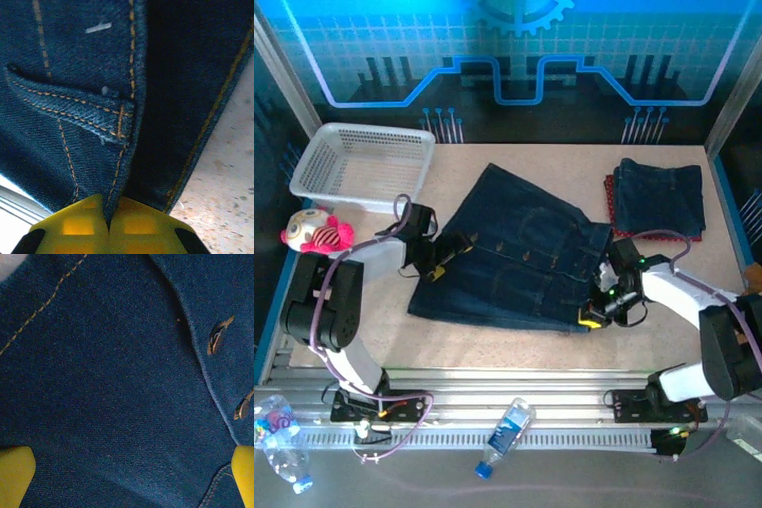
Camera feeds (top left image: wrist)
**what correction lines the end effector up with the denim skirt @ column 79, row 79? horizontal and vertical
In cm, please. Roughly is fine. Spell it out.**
One centimetre to the left, five centimetres up.

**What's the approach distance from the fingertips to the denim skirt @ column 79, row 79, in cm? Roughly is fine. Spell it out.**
Two centimetres.

